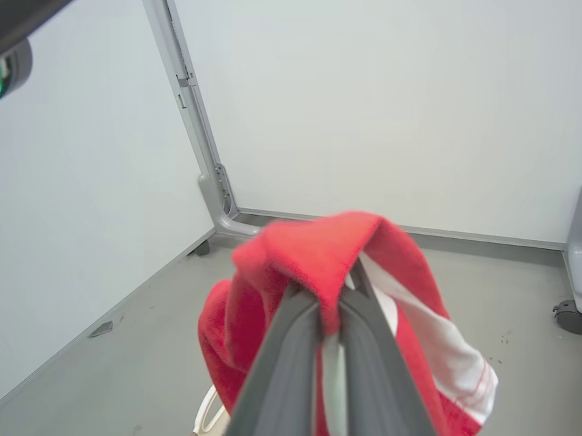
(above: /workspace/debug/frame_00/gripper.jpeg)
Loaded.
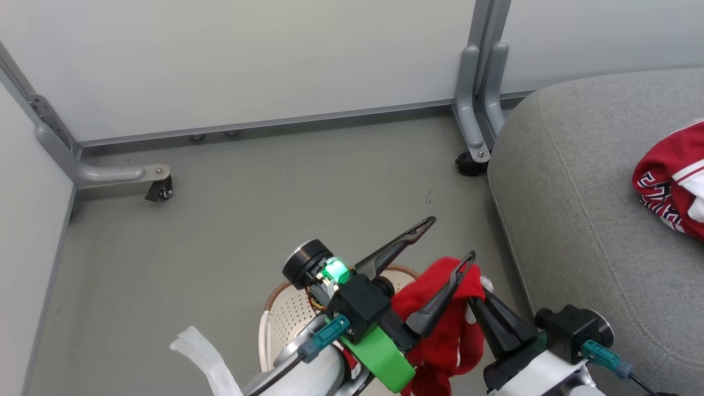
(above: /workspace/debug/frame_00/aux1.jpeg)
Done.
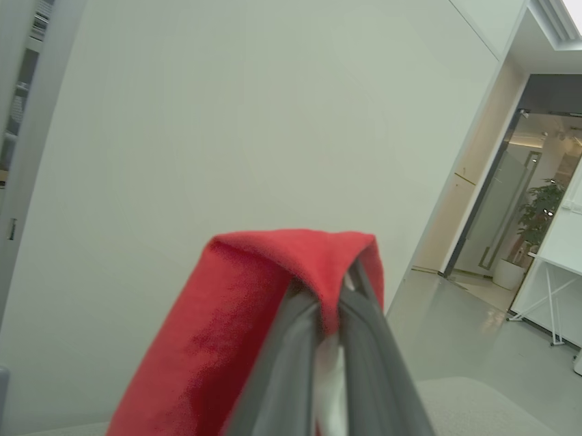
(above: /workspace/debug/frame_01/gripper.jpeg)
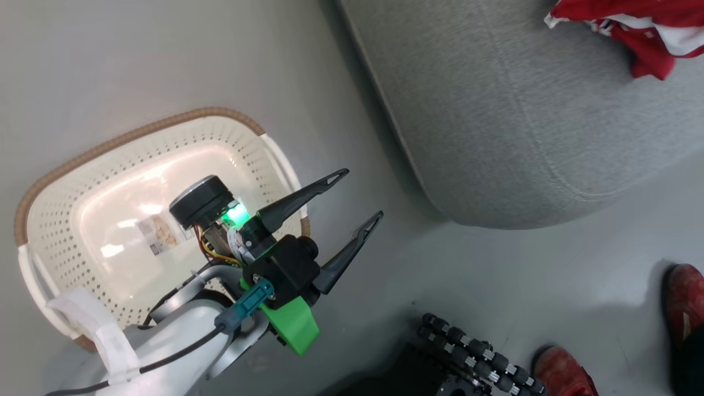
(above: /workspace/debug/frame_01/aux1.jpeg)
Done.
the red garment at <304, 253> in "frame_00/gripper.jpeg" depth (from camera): 9.1 cm
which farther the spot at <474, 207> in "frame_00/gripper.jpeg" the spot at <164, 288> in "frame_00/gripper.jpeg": The spot at <164, 288> in "frame_00/gripper.jpeg"
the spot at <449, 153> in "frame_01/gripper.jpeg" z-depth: 97.3 cm
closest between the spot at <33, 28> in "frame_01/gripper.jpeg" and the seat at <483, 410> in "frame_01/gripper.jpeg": The spot at <33, 28> in "frame_01/gripper.jpeg"
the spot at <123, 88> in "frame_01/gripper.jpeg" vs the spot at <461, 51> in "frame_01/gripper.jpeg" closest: The spot at <123, 88> in "frame_01/gripper.jpeg"
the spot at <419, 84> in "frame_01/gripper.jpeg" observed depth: 82.4 cm
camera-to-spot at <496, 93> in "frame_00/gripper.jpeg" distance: 62.1 cm
